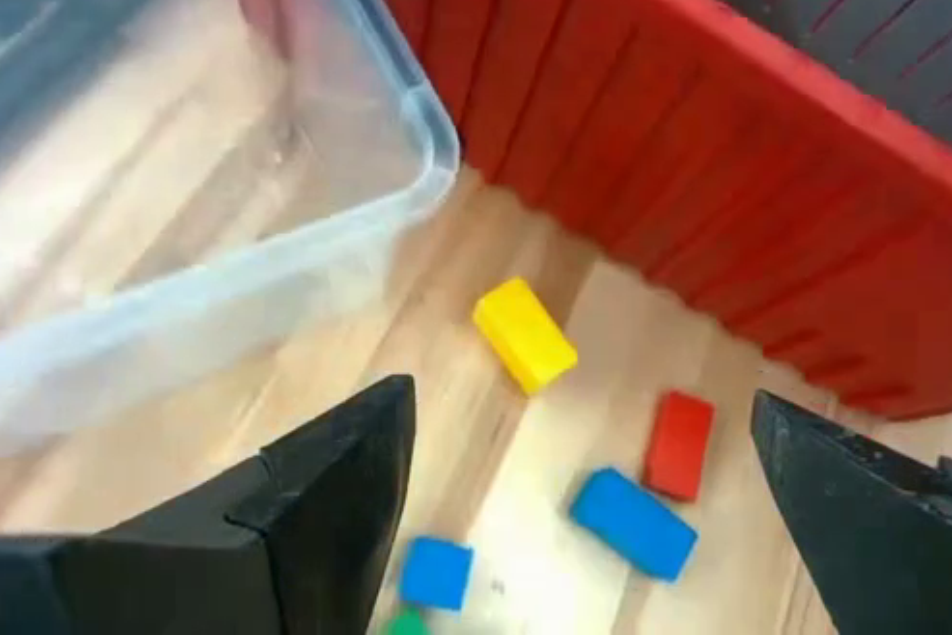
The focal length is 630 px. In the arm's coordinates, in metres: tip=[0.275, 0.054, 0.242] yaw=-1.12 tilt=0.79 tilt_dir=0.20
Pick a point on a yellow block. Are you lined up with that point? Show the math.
Yellow block: at (524, 332)
Where the gripper would land if it went straight down: (424, 512)
Offset right in the image ≈ 0.046 m
Offset up in the image ≈ 0.095 m
Image right, in the arm's axes = (cos(yaw), sin(yaw)) = (cos(-1.12), sin(-1.12)) = (0.436, -0.900)
Image up, in the arm's axes = (-sin(yaw), cos(yaw)) = (0.900, 0.436)
Move = offset right × image right + offset up × image up = 0.046 × (0.436, -0.900) + 0.095 × (0.900, 0.436) = (0.106, 0.000) m
New position = tip + move = (0.275, 0.054) + (0.106, 0.000) = (0.381, 0.054) m
Length of the move = √(0.106² + 0.000²) = 0.106 m
Lined up (within 0.02 m)? 0.106 ≥ 0.02, so no
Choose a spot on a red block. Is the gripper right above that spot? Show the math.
Red block: at (678, 444)
Where the gripper would land if it went straight down: (424, 512)
Offset right in the image ≈ 0.145 m
Offset up in the image ≈ 0.040 m
Image right, in the arm's axes = (cos(yaw), sin(yaw)) = (cos(-1.12), sin(-1.12)) = (0.436, -0.900)
Image up, in the arm's axes = (-sin(yaw), cos(yaw)) = (0.900, 0.436)
Move = offset right × image right + offset up × image up = 0.145 × (0.436, -0.900) + 0.040 × (0.900, 0.436) = (0.099, -0.113) m
New position = tip + move = (0.275, 0.054) + (0.099, -0.113) = (0.374, -0.059) m
Length of the move = √(0.099² + (-0.113)²) = 0.150 m
Lined up (within 0.02 m)? 0.150 ≥ 0.02, so no
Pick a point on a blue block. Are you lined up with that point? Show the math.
Blue block: at (634, 522)
Where the gripper would land if it went straight down: (424, 512)
Offset right in the image ≈ 0.109 m
Offset up in the image ≈ -0.005 m
Image right, in the arm's axes = (cos(yaw), sin(yaw)) = (cos(-1.12), sin(-1.12)) = (0.436, -0.900)
Image up, in the arm's axes = (-sin(yaw), cos(yaw)) = (0.900, 0.436)
Move = offset right × image right + offset up × image up = 0.109 × (0.436, -0.900) + (-0.005) × (0.900, 0.436) = (0.043, -0.100) m
New position = tip + move = (0.275, 0.054) + (0.043, -0.100) = (0.318, -0.046) m
Length of the move = √(0.043² + (-0.100)²) = 0.109 m
Lined up (within 0.02 m)? 0.109 ≥ 0.02, so no
